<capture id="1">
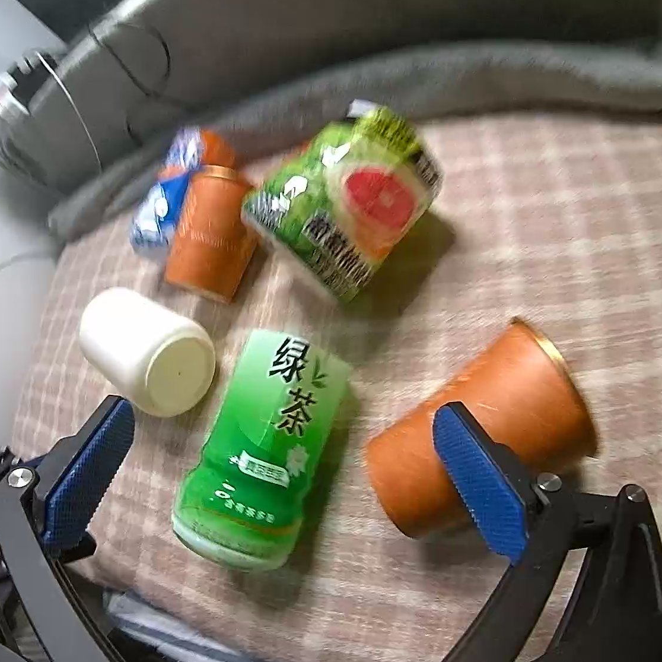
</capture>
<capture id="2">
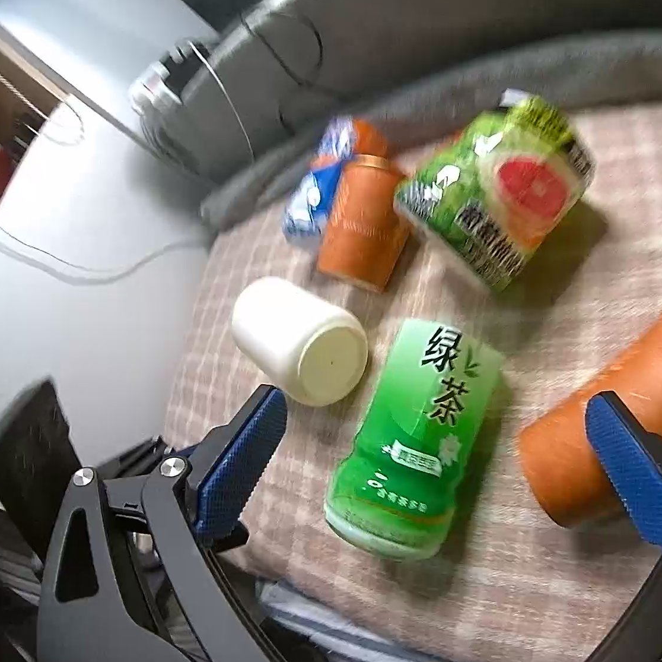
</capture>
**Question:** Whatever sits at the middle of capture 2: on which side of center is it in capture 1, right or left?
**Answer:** Left.

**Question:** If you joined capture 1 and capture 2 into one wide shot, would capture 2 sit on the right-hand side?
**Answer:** No.

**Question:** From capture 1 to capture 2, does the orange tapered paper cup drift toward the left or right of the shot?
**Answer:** Right.

